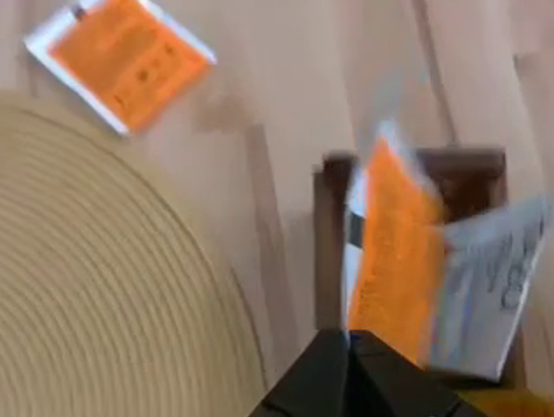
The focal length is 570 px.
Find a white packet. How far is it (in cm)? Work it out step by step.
Pixel: (497, 241)
Opposite edges: (462, 371), (499, 208)
Size in pixels = sqrt((499 - 462)**2 + (371 - 208)**2) = 167 px
True size ~ 5.9 cm
Distance = focal length * true size / size in pixels = 570 * 5.9 / 167 = 20.1 cm
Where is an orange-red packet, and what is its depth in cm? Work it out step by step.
Pixel: (114, 46)
Opposite edges: (80, 96), (160, 8)
Size in pixels = sqrt((160 - 80)**2 + (96 - 8)**2) = 119 px
True size ~ 6.5 cm
Distance = focal length * true size / size in pixels = 570 * 6.5 / 119 = 31.1 cm
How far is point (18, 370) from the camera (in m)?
0.271
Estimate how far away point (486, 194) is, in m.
0.227
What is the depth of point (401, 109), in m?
0.289
